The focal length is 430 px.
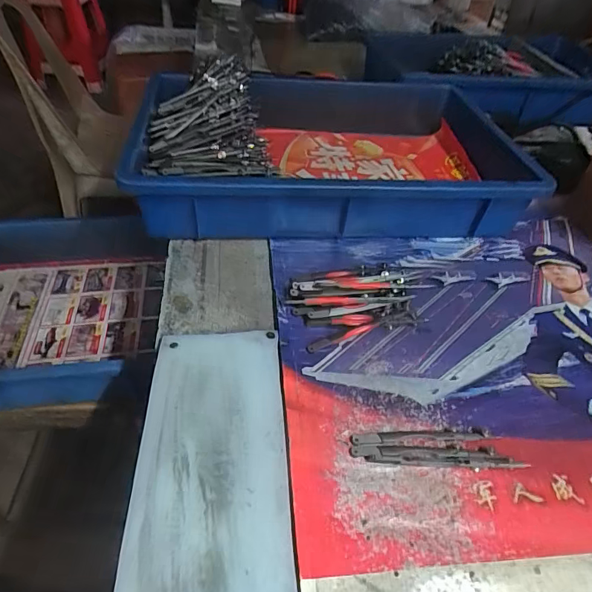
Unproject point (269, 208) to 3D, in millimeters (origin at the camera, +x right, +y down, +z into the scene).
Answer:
(-26, -85, 415)

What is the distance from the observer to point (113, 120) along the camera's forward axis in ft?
3.97

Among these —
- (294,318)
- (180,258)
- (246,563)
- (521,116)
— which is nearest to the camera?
(246,563)

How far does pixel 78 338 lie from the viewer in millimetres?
561

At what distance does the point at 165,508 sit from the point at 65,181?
105.4 cm

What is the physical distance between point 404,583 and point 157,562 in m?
0.14

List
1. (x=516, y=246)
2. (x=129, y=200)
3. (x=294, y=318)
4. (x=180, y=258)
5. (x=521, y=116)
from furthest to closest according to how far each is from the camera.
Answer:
(x=129, y=200)
(x=521, y=116)
(x=516, y=246)
(x=180, y=258)
(x=294, y=318)

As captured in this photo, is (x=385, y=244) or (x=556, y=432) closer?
(x=556, y=432)

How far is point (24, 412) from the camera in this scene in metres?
0.49

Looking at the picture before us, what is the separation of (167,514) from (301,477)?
0.08 metres

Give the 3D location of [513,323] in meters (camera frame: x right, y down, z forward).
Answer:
(0.200, 0.025, 0.393)

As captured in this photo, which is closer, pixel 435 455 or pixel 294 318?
pixel 435 455

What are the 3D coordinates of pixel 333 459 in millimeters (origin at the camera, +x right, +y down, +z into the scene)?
(25, 109, 287)

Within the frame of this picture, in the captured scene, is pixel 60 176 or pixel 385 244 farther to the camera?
pixel 60 176

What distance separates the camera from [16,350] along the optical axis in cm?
54.7

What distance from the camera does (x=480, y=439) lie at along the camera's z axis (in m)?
0.30

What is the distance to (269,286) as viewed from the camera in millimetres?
402

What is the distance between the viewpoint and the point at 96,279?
651mm

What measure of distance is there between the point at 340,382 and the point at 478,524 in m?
0.13

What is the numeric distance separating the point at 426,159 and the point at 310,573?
54.0 cm

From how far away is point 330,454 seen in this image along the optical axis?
28.9 cm

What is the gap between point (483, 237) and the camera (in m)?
0.48

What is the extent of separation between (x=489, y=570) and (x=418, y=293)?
0.22 meters
